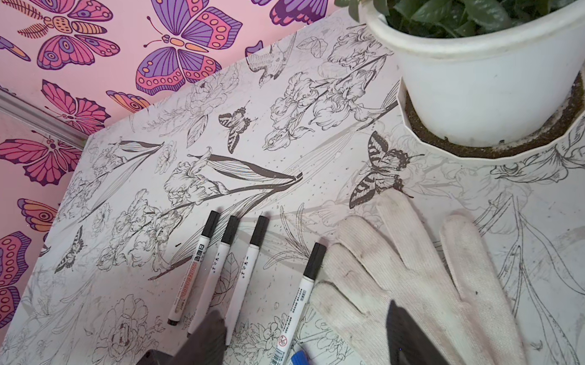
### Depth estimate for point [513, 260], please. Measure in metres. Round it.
0.22 metres

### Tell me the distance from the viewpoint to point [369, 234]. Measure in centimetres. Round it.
28 centimetres

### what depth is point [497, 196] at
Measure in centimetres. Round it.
24 centimetres

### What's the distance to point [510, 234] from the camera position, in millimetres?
224 millimetres

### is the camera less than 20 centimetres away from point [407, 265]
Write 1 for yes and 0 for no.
0

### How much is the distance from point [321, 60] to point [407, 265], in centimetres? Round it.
30 centimetres

